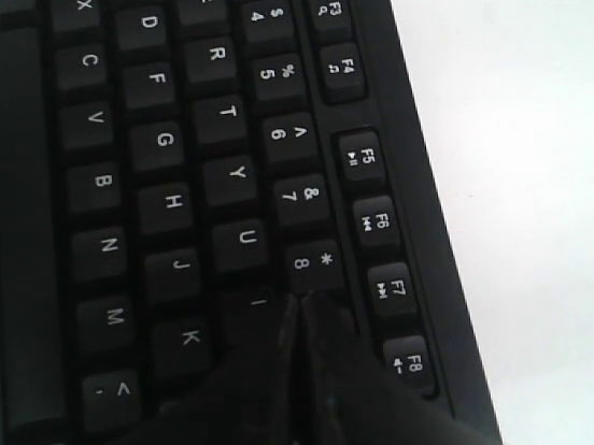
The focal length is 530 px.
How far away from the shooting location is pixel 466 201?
17.3 centimetres

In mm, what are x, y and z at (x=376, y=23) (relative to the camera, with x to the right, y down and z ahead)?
(24, -61, 162)

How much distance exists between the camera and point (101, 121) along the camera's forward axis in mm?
153

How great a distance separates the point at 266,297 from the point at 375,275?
0.030m

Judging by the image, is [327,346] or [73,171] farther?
[73,171]

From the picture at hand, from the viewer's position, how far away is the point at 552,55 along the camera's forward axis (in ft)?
0.603

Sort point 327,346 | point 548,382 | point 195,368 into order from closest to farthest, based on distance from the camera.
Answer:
point 327,346
point 195,368
point 548,382

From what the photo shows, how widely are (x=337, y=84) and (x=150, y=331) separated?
8.7 centimetres

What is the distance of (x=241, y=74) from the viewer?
15.9 centimetres

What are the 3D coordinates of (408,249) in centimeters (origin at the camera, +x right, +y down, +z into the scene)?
(3.1, 0.8, 14.6)

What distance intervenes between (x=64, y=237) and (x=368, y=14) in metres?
0.111

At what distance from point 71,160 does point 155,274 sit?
0.138 feet

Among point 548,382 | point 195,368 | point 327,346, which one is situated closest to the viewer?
point 327,346

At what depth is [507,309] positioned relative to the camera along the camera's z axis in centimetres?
16.7

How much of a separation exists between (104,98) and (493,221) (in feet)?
0.414

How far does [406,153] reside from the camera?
6.04 inches

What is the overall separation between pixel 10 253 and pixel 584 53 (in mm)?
193

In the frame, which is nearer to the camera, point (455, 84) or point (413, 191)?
point (413, 191)

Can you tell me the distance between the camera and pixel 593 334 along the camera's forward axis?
6.51 inches

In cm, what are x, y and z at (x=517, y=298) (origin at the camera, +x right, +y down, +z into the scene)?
(6.8, 2.4, 16.7)

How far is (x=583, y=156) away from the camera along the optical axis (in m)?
0.177

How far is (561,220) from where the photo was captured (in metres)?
0.173

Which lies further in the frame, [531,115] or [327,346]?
[531,115]
